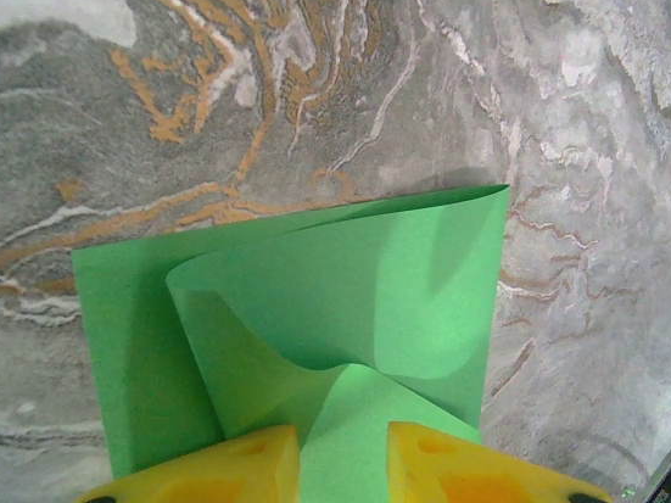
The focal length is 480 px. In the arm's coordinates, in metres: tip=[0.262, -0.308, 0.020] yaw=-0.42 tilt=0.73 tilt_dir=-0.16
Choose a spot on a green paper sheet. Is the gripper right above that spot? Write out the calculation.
Green paper sheet: pixel (337, 323)
Where the gripper would land: (327, 441)
Error right in the picture ≈ 0.003 m
Error up in the picture ≈ 0.024 m
Picture right, in the arm's axes = (cos(yaw), sin(yaw)) = (cos(-0.42), sin(-0.42)) = (0.913, -0.408)
Picture up, in the arm's axes = (-sin(yaw), cos(yaw)) = (0.408, 0.913)
Move = error right × picture right + error up × picture up = 0.003 × (0.913, -0.408) + 0.024 × (0.408, 0.913) = (0.013, 0.021) m
Goal = tip + move = (0.262, -0.308) + (0.013, 0.021) = (0.275, -0.287) m
Length of the move = √(0.013² + 0.021²) = 0.025 m
Lined up (within 0.02 m)? 0.025 ≥ 0.02, so no
